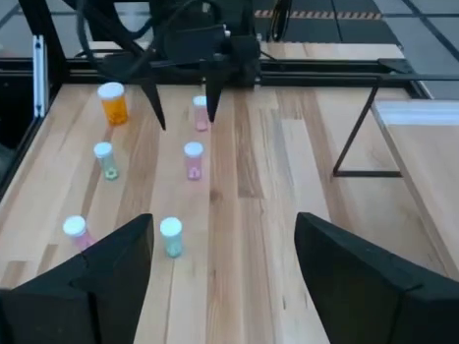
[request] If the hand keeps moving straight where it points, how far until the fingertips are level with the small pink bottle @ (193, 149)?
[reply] 35.4 cm from the fingertips.
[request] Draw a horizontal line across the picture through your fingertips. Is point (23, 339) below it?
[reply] Yes.
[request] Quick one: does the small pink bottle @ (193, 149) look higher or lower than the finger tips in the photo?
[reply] In the photo, the small pink bottle @ (193, 149) appears higher than the finger tips.
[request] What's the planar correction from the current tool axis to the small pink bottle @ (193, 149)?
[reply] The gripper should go 1.6 cm left and 7.9 cm down.
